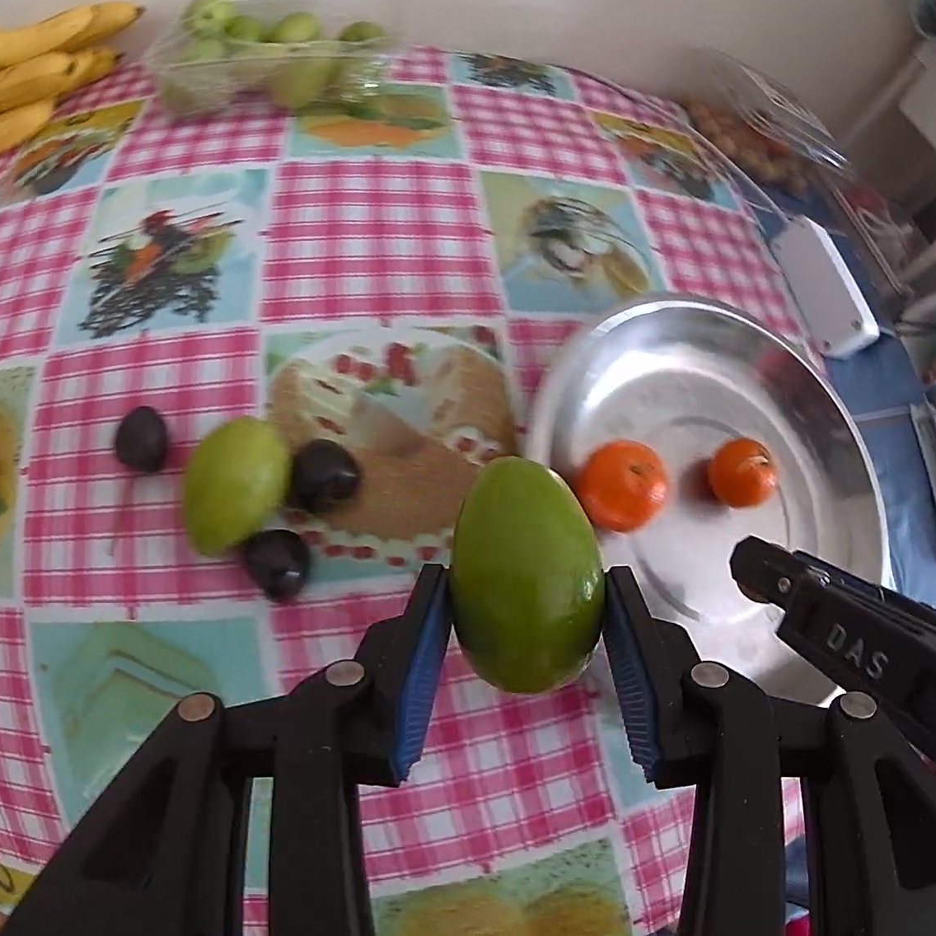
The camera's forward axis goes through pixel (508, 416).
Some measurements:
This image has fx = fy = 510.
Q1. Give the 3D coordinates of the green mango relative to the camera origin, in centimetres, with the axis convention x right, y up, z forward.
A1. [0.1, -2.7, 10.3]

